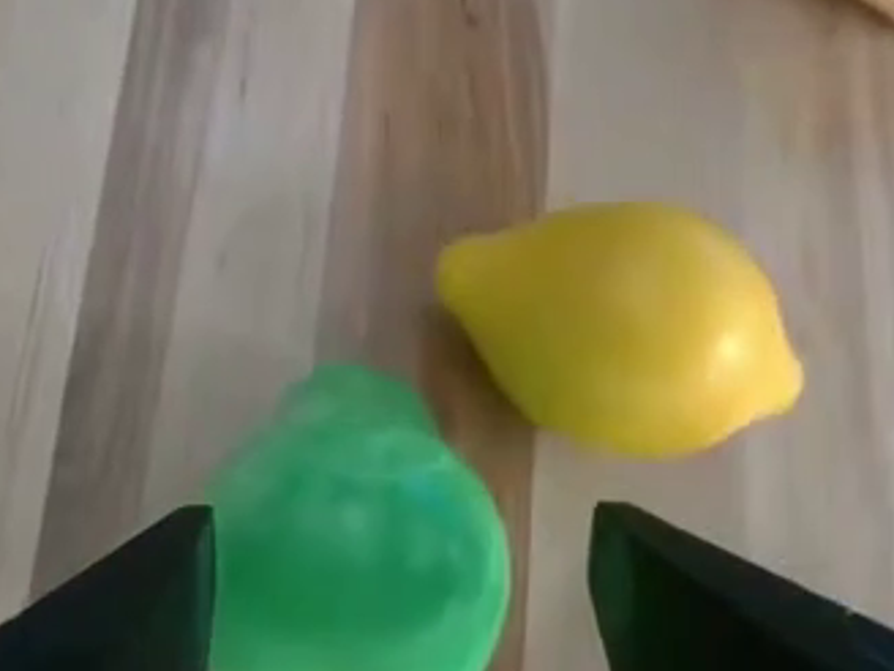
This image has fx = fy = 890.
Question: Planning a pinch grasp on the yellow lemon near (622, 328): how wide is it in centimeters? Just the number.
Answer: 4.8

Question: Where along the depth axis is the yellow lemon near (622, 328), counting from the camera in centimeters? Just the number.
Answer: 13.9

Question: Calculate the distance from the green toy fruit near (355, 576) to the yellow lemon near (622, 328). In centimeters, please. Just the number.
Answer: 5.9

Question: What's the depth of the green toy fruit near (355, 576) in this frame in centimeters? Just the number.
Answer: 11.8

